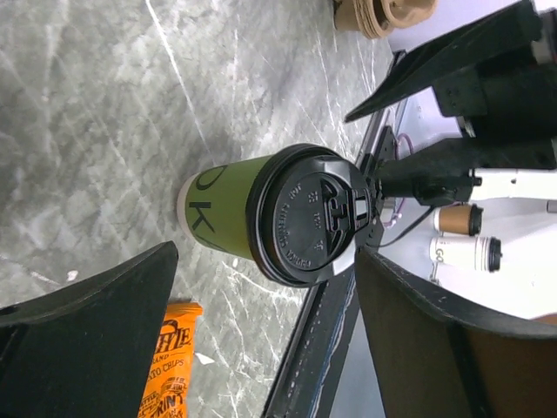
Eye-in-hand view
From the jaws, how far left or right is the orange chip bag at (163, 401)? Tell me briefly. About 78 millimetres to the left.
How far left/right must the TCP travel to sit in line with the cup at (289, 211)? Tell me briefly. It comes to 12 millimetres to the right.
